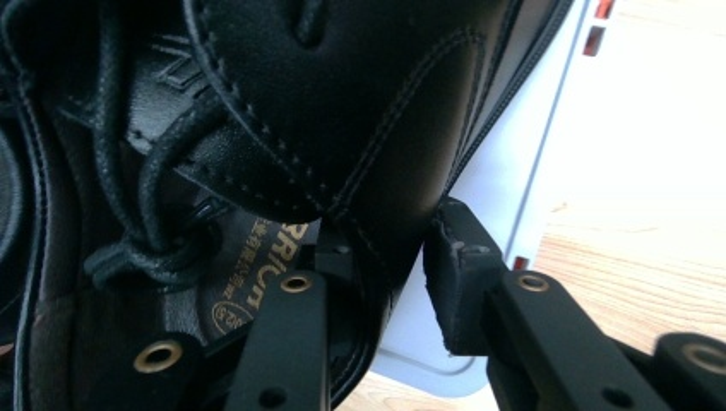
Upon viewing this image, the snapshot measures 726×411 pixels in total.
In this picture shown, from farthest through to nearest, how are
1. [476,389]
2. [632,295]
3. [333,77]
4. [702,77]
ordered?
[632,295] → [702,77] → [476,389] → [333,77]

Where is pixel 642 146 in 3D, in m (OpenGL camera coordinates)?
(0.206, 0.043, -0.271)

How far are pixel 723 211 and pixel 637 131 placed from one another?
8.0 cm

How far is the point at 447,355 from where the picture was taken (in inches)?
6.06

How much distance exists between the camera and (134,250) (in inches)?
3.26

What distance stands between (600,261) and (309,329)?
30.2 cm

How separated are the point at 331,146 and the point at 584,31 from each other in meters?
0.12

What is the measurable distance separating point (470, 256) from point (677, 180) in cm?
28.4

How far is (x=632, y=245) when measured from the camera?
0.28m

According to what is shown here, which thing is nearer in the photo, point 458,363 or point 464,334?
point 464,334

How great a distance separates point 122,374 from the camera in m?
0.05

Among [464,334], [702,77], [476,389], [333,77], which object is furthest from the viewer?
[702,77]

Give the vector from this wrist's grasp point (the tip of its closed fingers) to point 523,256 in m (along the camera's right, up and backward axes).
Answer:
(0.054, -0.013, -0.032)

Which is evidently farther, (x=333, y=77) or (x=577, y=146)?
(x=577, y=146)

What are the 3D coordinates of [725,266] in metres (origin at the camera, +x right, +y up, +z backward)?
(0.260, -0.044, -0.266)

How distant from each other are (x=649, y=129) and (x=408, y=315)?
0.795 ft

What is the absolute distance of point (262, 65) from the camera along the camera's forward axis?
0.05 m

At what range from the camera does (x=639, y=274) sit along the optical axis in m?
0.28

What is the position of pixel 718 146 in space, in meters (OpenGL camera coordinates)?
(0.248, 0.041, -0.258)

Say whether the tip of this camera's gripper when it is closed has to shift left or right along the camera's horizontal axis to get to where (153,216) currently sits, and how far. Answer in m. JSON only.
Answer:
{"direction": "left", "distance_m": 0.052}

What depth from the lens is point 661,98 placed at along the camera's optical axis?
26.4 centimetres

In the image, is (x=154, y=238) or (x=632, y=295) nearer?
(x=154, y=238)

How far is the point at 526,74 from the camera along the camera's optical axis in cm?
13.1

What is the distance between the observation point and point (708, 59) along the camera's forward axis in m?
0.25

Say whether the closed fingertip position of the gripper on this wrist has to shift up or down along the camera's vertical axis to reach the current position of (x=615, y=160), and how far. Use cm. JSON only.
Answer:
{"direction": "up", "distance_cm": 4.0}

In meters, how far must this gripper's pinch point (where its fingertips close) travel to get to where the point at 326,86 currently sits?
0.06

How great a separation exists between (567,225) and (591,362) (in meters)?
0.27
